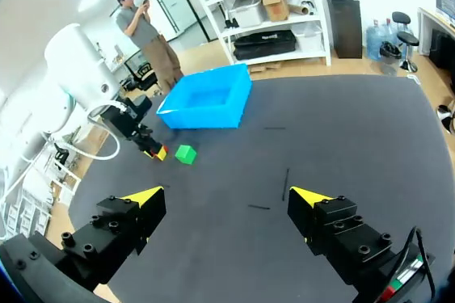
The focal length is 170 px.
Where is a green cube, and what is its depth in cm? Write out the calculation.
Pixel: (185, 155)
Edges: (176, 149), (195, 158)
Apparent span = sqrt((195 - 176)**2 + (158 - 149)**2) = 21 px
Actual span ~ 4.6 cm
Distance = focal length * actual span / apparent span = 170 * 4.6 / 21 = 37.2 cm
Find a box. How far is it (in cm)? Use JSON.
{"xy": [204, 99], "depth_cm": 51.0}
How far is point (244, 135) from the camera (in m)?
0.365
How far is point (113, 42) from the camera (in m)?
3.204
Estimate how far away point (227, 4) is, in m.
1.691
